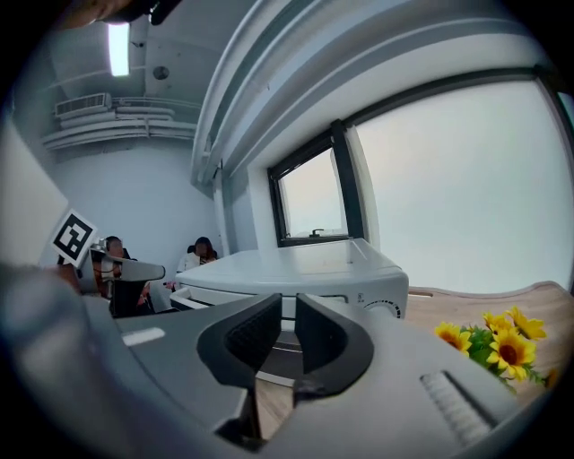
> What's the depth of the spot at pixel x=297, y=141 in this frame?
approximately 104.2 cm
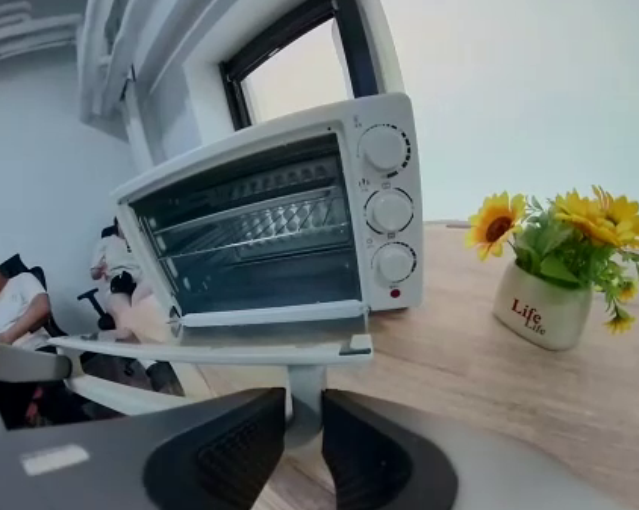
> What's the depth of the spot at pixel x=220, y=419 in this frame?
approximately 6.2 cm
